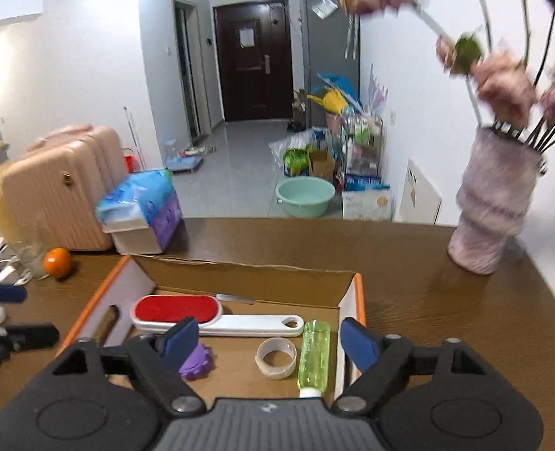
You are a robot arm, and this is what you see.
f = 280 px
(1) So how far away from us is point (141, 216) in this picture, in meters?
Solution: About 0.433 m.
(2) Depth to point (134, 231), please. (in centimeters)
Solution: Somewhere near 45.5 cm.
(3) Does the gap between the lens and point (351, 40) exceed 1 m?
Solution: yes
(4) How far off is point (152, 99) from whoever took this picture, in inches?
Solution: Roughly 94.3 in.
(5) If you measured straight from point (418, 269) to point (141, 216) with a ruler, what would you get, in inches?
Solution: The distance is about 18.8 in.
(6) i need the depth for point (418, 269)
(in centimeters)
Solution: Looks like 43.1 cm.
